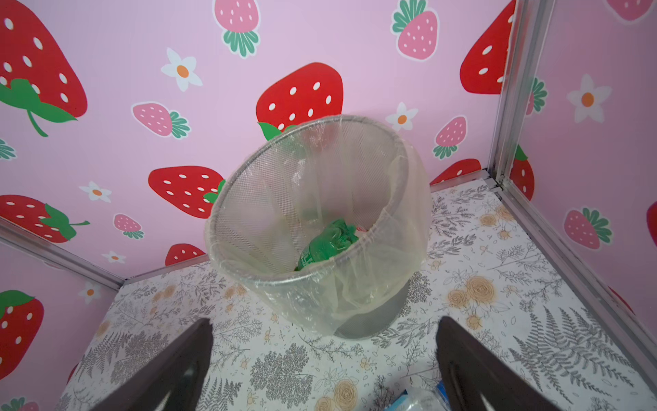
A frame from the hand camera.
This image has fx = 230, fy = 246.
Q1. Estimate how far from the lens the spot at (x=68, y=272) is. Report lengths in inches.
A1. Close to 27.2 in.

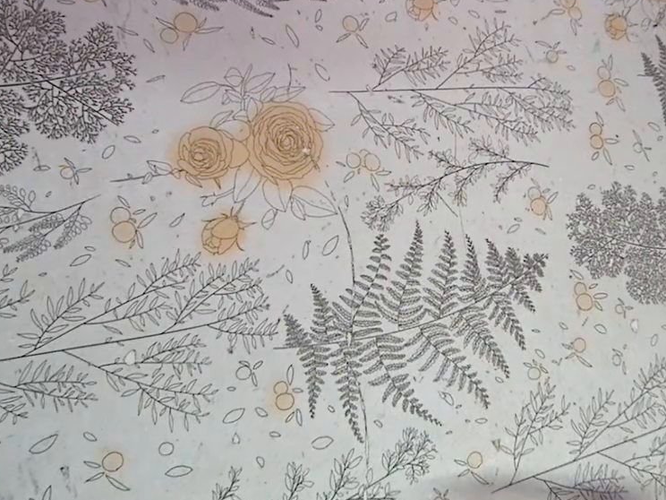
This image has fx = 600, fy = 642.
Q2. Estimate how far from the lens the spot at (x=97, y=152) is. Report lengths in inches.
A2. Close to 12.1 in.

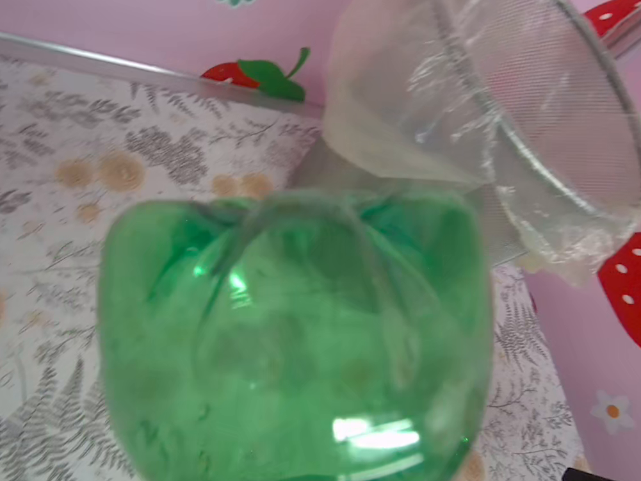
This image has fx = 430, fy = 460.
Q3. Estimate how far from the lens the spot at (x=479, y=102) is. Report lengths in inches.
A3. Close to 10.6 in.

